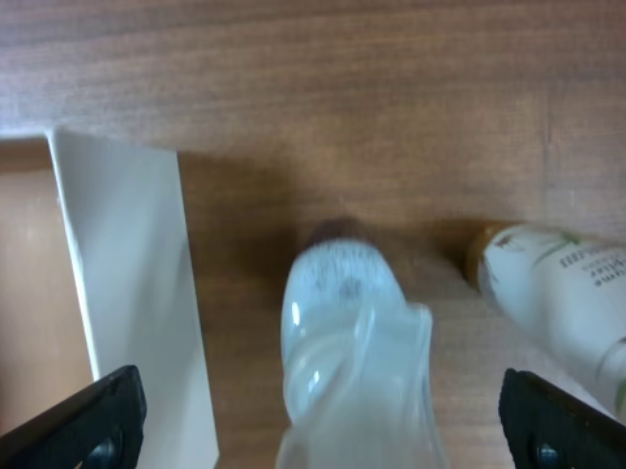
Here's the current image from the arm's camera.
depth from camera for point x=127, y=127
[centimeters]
24.2 cm

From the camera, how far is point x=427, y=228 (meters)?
0.237 m

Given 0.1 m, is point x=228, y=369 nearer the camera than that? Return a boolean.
False

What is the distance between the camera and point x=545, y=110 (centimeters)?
22.6 cm

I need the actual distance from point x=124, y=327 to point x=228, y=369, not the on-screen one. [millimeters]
103 mm

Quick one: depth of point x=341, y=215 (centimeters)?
23.9 cm

